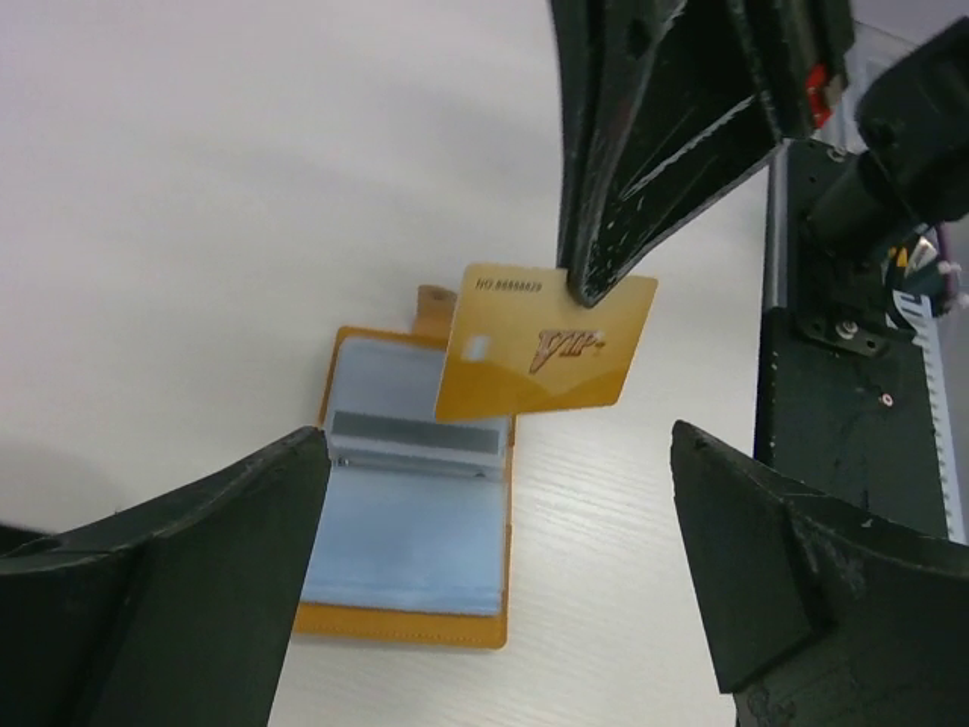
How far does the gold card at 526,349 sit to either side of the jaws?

Right by 10 mm.

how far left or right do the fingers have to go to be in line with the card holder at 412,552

Left by 39 mm.

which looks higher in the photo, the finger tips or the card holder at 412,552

The finger tips.

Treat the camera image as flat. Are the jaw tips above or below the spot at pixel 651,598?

Above.

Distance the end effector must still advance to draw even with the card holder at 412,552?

30 mm.

